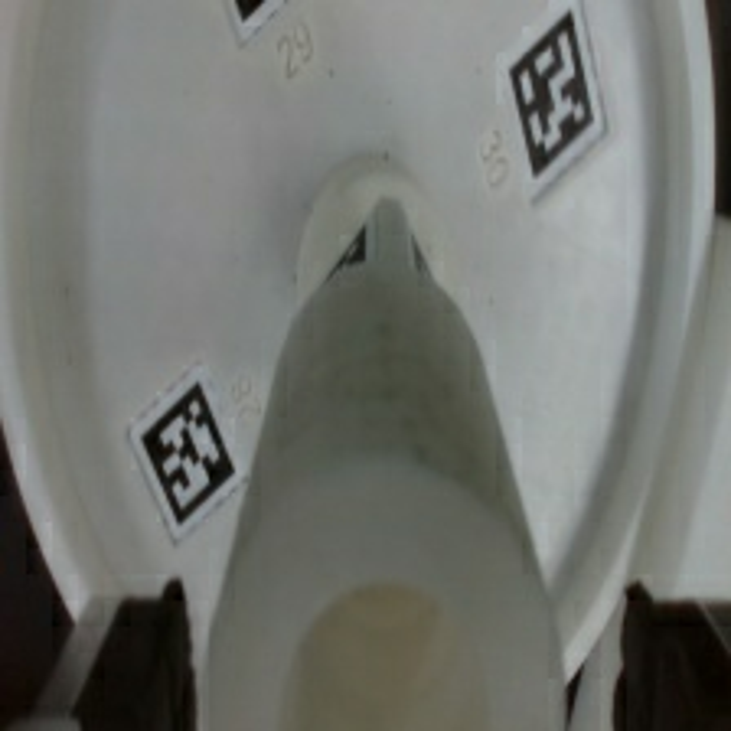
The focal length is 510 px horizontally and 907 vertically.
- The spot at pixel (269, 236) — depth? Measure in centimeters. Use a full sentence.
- In camera coordinates, the spot at pixel (269, 236) has a depth of 14.8 centimeters.
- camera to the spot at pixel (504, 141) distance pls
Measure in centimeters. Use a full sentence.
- The distance between the lens and the spot at pixel (504, 141) is 15.3 centimeters.
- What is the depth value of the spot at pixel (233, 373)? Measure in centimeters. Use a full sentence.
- Relative to the camera, the spot at pixel (233, 373) sits at a depth of 15.2 centimeters.
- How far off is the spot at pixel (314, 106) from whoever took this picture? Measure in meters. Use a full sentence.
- The z-distance from the camera to the spot at pixel (314, 106) is 0.145 meters.
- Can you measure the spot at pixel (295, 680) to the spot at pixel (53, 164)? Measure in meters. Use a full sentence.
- Going straight from the spot at pixel (295, 680) to the spot at pixel (53, 164) covers 0.120 meters.
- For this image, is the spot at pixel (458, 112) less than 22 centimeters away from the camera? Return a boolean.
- true
